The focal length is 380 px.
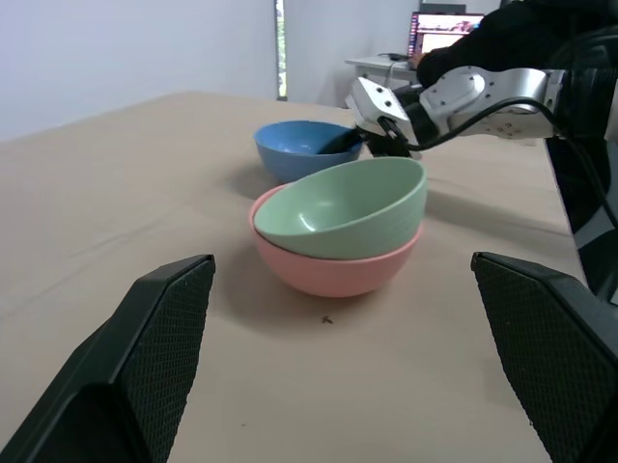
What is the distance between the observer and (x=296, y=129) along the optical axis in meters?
0.526

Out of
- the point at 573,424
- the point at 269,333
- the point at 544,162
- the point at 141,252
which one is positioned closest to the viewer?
the point at 573,424

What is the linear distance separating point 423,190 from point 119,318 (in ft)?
0.781

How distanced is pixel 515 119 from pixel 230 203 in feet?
1.005

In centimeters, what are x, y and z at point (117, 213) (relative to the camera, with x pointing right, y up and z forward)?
(-21.8, 2.2, 42.9)

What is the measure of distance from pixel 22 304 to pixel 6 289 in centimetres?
3.3

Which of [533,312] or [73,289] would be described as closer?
[533,312]

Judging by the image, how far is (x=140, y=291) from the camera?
7.3cm

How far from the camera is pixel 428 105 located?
0.372m

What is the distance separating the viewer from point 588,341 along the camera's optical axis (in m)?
0.061

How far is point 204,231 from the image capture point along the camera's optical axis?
1.286ft

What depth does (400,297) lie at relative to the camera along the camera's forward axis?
298mm

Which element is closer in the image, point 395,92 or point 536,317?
point 536,317

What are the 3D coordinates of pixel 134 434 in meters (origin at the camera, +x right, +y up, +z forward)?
(-0.028, -0.032, 0.060)

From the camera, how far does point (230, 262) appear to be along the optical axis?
34.4 cm

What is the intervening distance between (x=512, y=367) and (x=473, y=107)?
328 millimetres

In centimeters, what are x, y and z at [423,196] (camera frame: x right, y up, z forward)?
(8.2, 2.6, 27.3)

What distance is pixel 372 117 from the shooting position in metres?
0.363

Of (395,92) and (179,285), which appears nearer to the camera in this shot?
(179,285)

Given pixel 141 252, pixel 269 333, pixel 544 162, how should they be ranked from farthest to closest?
pixel 544 162, pixel 141 252, pixel 269 333

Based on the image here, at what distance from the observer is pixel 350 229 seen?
238mm

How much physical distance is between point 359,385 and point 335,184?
0.183m
